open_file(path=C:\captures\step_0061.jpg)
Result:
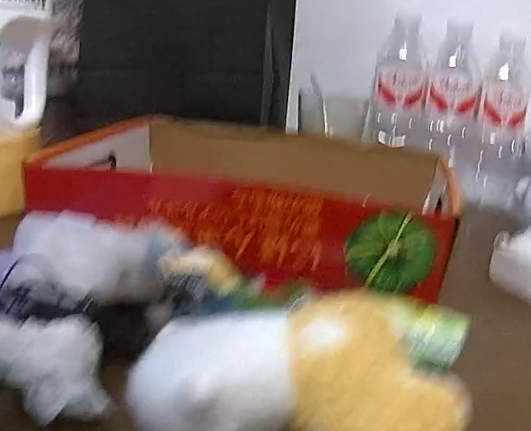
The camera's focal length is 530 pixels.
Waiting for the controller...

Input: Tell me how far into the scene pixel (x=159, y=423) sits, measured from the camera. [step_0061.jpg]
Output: ~21.0 cm
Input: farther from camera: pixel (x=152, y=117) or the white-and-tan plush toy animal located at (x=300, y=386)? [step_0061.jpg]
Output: pixel (x=152, y=117)
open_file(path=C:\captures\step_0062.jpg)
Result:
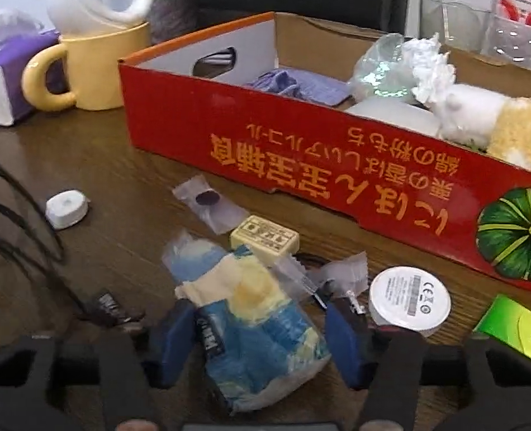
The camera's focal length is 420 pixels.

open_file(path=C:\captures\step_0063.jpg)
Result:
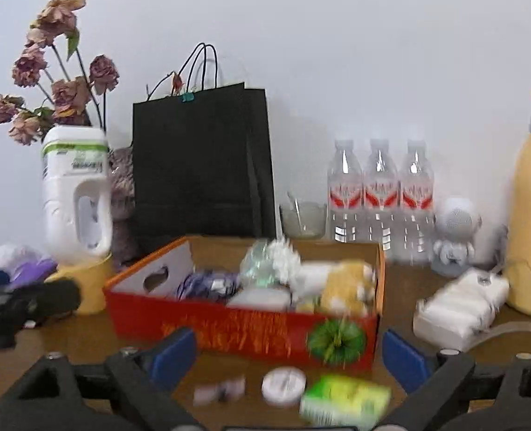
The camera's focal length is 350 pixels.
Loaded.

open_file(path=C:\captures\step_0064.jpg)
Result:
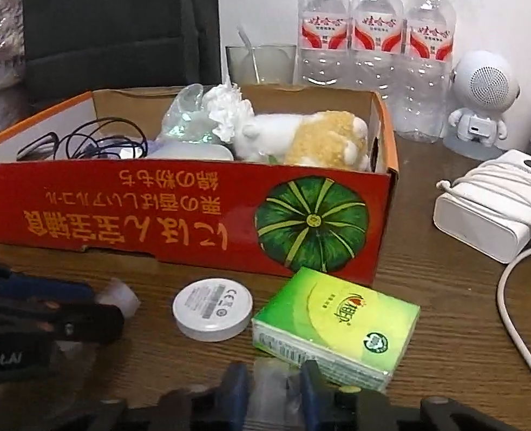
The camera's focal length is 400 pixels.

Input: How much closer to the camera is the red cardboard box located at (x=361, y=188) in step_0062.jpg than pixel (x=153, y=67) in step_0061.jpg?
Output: 40.8 cm
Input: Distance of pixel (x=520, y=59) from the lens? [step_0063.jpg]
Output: ~46.3 cm
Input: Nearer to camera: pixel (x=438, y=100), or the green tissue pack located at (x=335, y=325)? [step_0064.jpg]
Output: the green tissue pack located at (x=335, y=325)
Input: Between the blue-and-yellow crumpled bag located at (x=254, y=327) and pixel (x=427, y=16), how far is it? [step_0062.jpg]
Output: ~45.3 cm
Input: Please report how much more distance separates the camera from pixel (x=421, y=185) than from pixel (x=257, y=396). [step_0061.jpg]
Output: ~33.4 cm
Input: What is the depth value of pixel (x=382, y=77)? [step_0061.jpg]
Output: ~60.4 cm
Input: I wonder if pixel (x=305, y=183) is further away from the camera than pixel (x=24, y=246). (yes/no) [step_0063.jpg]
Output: yes
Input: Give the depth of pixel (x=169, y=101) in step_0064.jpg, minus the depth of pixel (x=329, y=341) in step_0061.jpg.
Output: 21.2 cm
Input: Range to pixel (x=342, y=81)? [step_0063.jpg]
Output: ~59.0 cm
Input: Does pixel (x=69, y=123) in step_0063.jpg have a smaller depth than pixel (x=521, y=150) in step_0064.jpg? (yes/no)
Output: no
